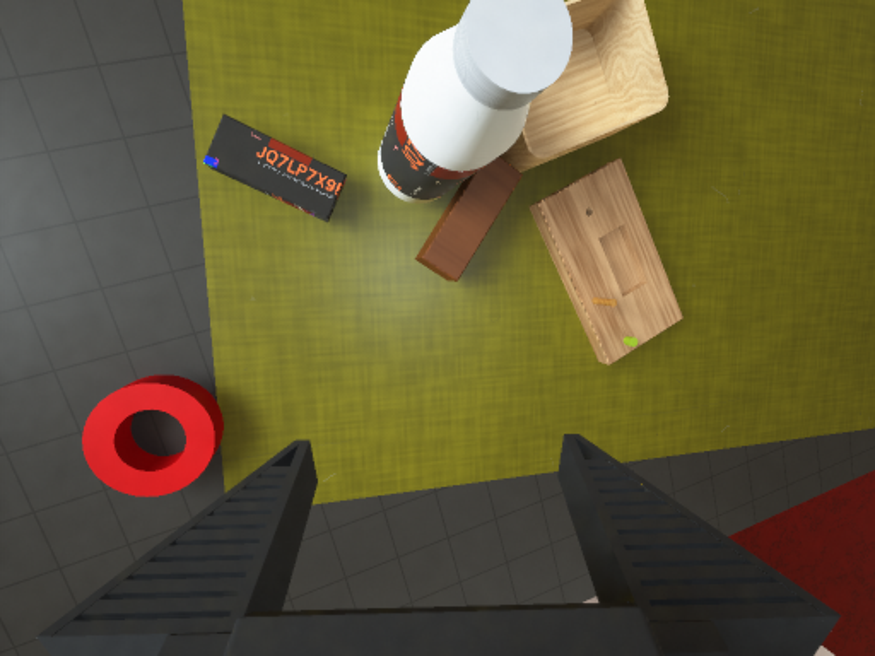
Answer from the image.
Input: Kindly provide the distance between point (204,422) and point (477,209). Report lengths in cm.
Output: 18 cm.
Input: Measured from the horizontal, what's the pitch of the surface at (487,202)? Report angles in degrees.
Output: 0 deg.
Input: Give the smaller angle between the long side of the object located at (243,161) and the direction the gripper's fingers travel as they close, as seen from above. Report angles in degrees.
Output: 25 deg.
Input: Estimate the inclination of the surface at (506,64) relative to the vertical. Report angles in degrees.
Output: 90 deg.
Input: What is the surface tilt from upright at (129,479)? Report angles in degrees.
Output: 90 deg.
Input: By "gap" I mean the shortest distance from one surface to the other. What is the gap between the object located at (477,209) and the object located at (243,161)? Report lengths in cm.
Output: 5 cm.
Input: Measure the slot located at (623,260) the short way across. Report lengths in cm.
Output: 2 cm.
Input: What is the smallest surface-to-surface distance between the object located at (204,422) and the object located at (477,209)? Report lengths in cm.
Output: 14 cm.
